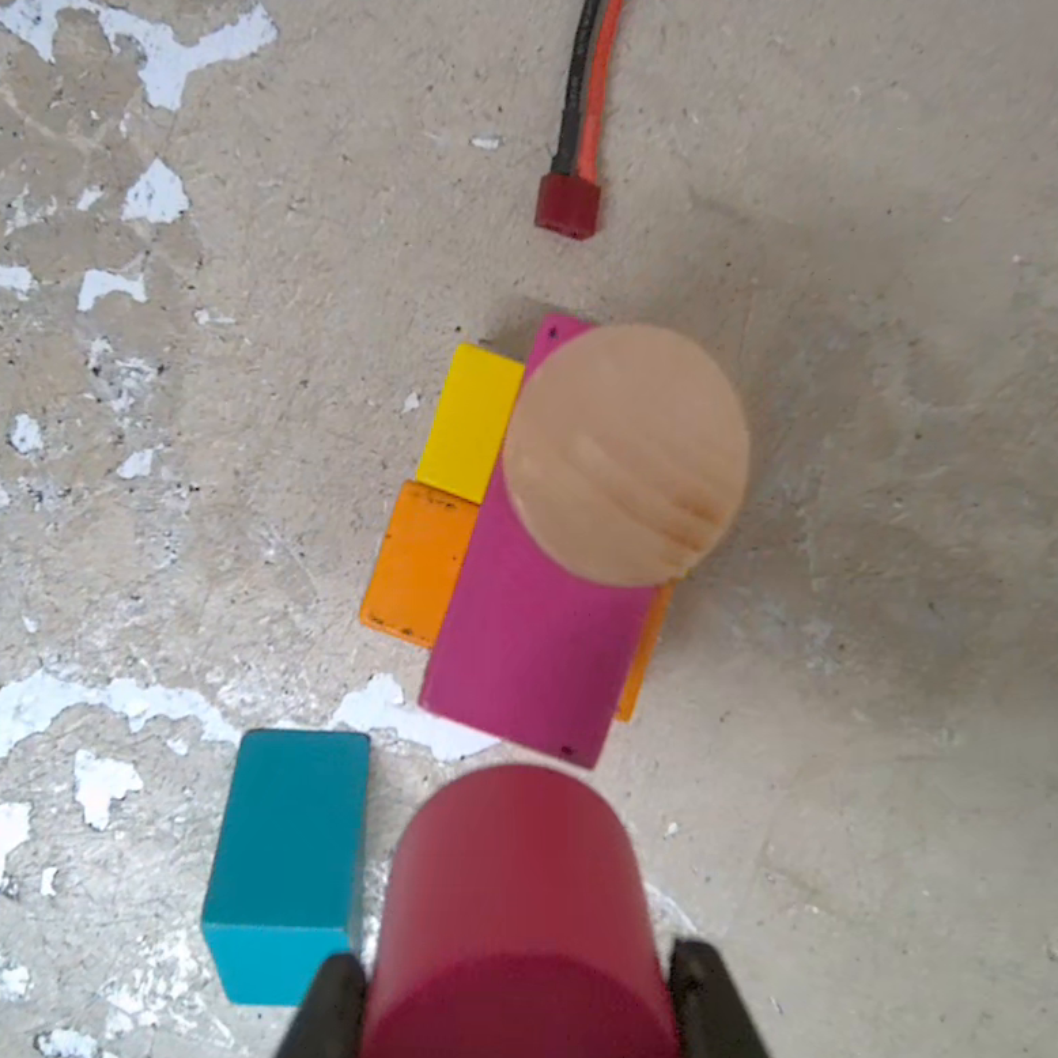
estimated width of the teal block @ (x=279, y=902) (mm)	30
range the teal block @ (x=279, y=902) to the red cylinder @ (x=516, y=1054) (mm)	127
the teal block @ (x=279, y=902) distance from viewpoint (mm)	185
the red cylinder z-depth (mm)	73
